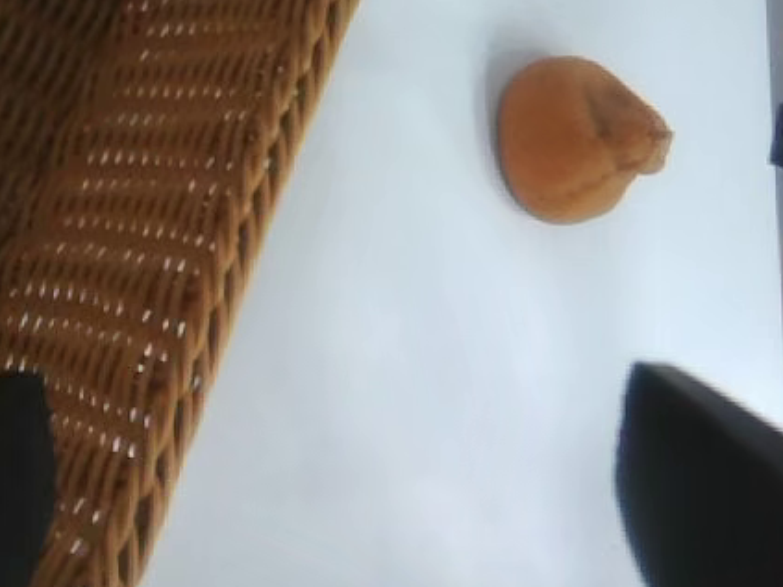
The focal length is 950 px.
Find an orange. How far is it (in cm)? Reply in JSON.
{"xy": [576, 139], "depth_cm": 44.7}
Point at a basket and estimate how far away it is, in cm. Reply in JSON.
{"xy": [208, 212], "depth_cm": 24.4}
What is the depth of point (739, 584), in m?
0.094
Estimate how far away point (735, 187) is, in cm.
65.4
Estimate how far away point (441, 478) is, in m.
0.449
